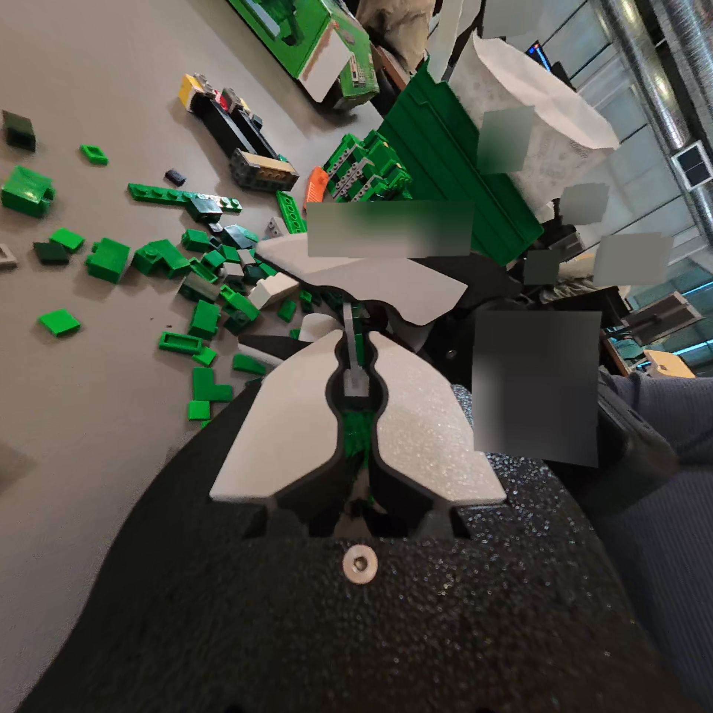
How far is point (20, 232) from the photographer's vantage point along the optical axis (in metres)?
0.114

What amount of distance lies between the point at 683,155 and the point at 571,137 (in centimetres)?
651.9

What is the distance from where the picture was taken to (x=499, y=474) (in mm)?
69

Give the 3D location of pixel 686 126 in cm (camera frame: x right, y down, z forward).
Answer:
(452.3, -315.5, 409.6)

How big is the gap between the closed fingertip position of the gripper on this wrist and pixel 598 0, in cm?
703.7

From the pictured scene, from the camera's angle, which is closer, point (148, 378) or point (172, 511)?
point (172, 511)

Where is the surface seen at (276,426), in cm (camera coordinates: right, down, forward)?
(-2.1, 1.9, 8.0)

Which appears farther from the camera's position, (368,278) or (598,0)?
(598,0)

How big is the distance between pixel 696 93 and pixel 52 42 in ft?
19.946

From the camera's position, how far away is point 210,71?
25.7 centimetres

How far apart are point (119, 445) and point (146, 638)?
0.278 feet

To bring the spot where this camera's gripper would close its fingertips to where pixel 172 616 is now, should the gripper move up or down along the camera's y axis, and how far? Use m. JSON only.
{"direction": "down", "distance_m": 0.047}

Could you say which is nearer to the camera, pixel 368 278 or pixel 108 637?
pixel 108 637

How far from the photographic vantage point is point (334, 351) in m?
0.111

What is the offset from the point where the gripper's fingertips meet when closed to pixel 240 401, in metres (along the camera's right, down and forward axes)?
(-0.034, 0.022, -0.056)

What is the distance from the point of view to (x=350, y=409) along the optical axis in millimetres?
168

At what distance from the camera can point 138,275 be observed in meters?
0.137

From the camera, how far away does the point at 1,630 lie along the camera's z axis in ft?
0.245

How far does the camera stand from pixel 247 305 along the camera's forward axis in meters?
0.162

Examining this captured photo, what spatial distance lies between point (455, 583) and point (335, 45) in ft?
1.640

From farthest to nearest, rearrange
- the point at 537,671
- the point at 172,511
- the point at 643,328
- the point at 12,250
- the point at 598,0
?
1. the point at 598,0
2. the point at 643,328
3. the point at 12,250
4. the point at 172,511
5. the point at 537,671

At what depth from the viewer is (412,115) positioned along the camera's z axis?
0.401 meters

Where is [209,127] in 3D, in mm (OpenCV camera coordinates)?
(-107, -168, 219)

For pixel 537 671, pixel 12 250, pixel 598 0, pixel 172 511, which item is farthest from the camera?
pixel 598 0

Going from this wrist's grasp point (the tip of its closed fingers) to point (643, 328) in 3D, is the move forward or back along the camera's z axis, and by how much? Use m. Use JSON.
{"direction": "forward", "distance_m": 1.813}

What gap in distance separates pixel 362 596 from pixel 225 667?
20 mm
